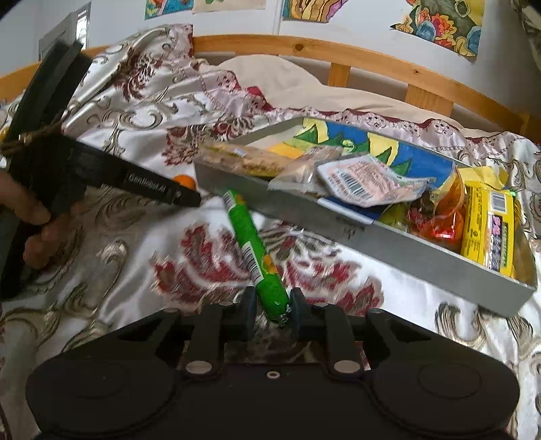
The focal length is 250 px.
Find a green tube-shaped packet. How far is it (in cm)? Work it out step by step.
Position in the image: (254, 250)
Edge pixels: (244, 262), (267, 253)
Span in pixels = sqrt((267 - 244)**2 + (262 - 253)**2) = 25 px
Physical span ~ 1.7 cm
Depth = focal length * physical span / span in pixels = 250 * 1.7 / 25 = 17.0 cm
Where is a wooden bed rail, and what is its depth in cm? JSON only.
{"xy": [372, 61], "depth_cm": 44.6}
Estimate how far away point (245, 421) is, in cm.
3.9
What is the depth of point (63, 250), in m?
0.16
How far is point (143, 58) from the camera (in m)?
0.41
